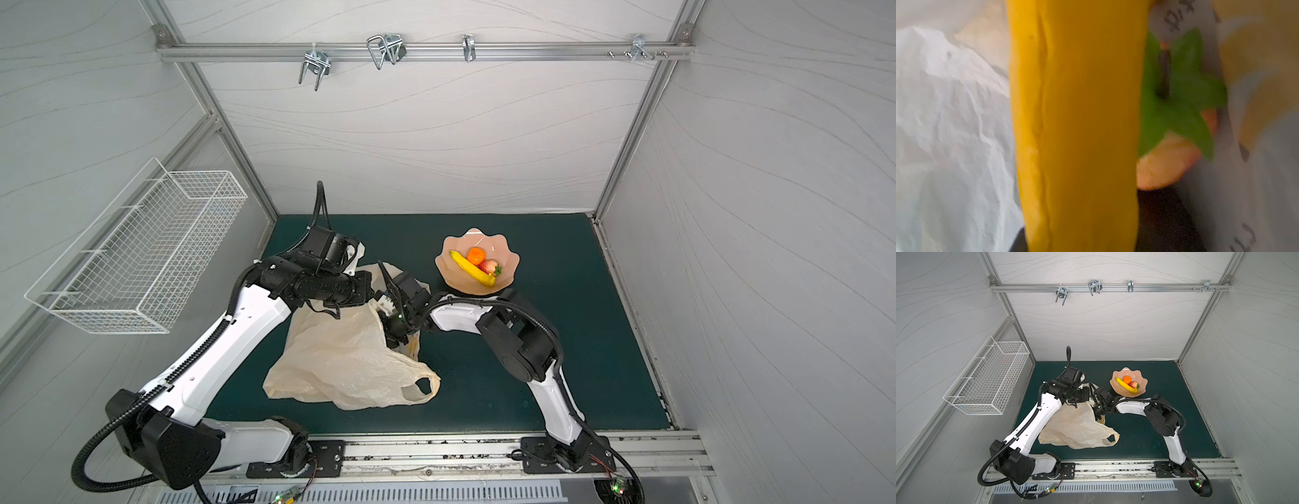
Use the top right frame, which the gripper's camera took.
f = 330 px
the spot at column 1038, row 14 further from lens than the green-topped reddish fruit @ column 1174, row 129
Yes or no? no
the spot at column 1281, row 77 further from lens than the spot at column 1234, row 108
Yes or no? no
the spot at column 1183, row 148 further from lens than the spot at column 1293, row 40
Yes or no? yes
I want to know how far the spot at column 1183, row 148 is from the green-topped reddish fruit @ column 1174, row 129. 1.1 centimeters
Distance of the spot at column 1267, row 108 relative to the spot at column 1293, row 40? 2.4 centimeters
The spot at column 1178, row 118 — depth? 12.4 centimeters
The spot at column 1234, row 108 is how far from the spot at column 1281, row 77? 2.3 centimeters
The spot at column 1038, row 14 from the spot at column 1178, row 118, distance? 8.2 centimeters
